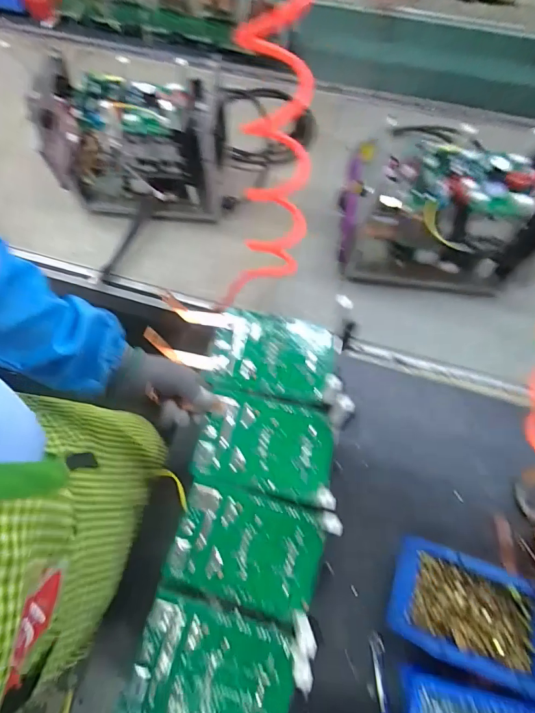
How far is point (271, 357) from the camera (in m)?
0.520
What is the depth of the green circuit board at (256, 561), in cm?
44.4
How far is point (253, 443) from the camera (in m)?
0.481
